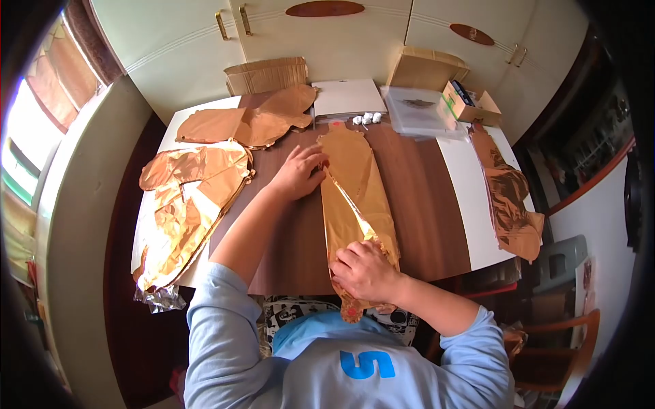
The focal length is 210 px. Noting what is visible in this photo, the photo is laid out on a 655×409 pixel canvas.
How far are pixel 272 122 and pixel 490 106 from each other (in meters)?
0.70

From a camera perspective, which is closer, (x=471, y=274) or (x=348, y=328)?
(x=348, y=328)

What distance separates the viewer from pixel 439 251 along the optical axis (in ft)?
1.23

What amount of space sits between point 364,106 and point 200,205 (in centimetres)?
48.5

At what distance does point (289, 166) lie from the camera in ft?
1.29

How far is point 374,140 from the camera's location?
0.49m

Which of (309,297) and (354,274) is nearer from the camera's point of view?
(354,274)

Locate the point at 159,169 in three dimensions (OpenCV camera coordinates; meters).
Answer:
(-0.481, -0.083, 0.474)

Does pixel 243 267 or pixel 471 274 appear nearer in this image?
pixel 243 267

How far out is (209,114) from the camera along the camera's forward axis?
559 mm

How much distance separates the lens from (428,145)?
47.9cm

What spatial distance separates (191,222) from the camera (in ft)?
1.31

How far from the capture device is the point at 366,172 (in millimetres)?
442

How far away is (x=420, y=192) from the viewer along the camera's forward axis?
43.2cm

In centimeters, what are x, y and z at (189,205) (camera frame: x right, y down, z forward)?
(-31.1, 1.9, 42.0)

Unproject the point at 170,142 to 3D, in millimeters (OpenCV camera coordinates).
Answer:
(-488, -180, 523)

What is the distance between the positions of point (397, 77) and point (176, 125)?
74.9 centimetres

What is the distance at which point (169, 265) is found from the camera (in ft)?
1.16

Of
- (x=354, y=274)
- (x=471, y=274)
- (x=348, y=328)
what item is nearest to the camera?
(x=354, y=274)

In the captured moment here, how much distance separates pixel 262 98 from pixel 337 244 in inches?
19.12

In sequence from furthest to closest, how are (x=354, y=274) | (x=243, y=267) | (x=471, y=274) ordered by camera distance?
(x=471, y=274) > (x=354, y=274) > (x=243, y=267)

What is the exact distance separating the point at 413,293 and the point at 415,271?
80 millimetres

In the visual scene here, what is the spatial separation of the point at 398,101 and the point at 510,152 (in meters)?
0.43
